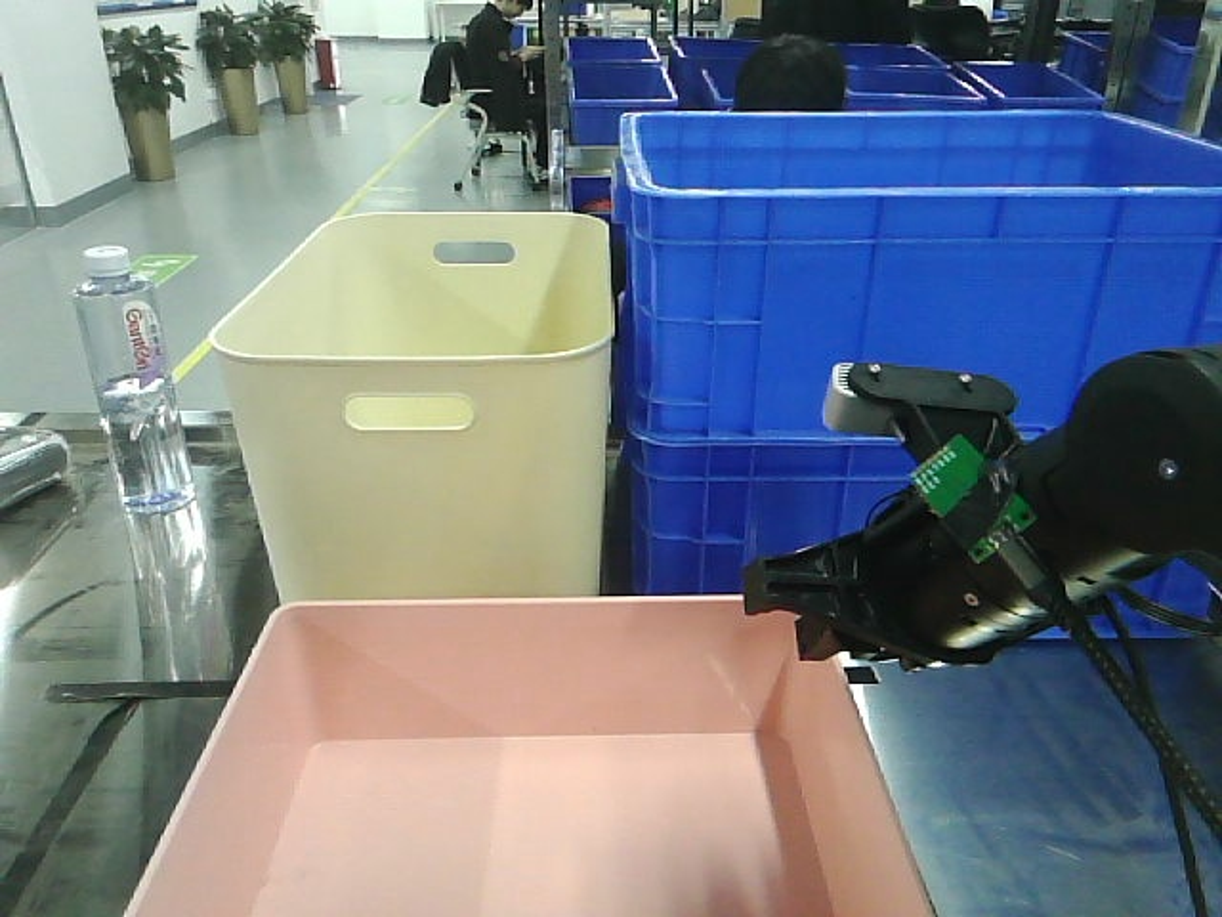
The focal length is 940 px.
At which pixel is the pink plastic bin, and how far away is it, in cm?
(539, 755), 58.3 cm
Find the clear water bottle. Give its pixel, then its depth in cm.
(121, 312), 77.1 cm
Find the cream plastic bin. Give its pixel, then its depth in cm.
(422, 409), 94.6 cm
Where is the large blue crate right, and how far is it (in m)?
(762, 255), 0.558 m
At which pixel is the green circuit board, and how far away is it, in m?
(955, 474), 0.341 m
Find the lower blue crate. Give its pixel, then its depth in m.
(697, 509), 0.638 m
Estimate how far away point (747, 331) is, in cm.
57.8
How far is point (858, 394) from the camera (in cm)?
39.4
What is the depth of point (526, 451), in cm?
58.6
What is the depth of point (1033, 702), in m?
0.627
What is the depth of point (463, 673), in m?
0.574
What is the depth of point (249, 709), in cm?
49.1
